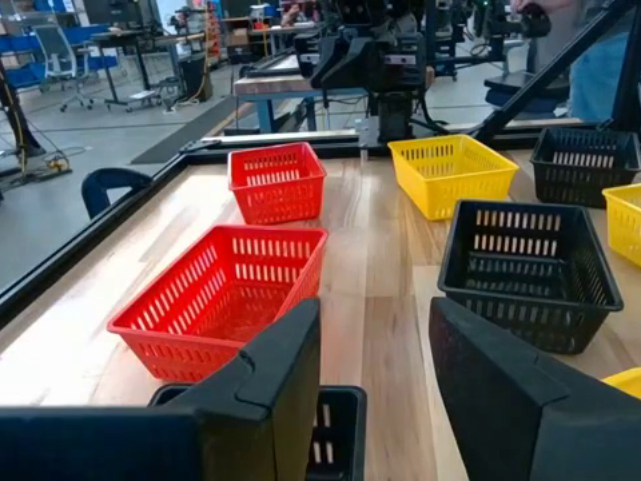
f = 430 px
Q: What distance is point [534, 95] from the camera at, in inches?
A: Roughly 26.7 in
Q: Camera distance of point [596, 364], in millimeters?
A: Roughly 287 mm
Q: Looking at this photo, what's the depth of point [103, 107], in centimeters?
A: Roughly 525.9 cm
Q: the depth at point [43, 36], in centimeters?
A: Roughly 369.2 cm
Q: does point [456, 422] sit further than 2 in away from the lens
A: Yes
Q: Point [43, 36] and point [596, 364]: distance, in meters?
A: Roughly 4.577 m
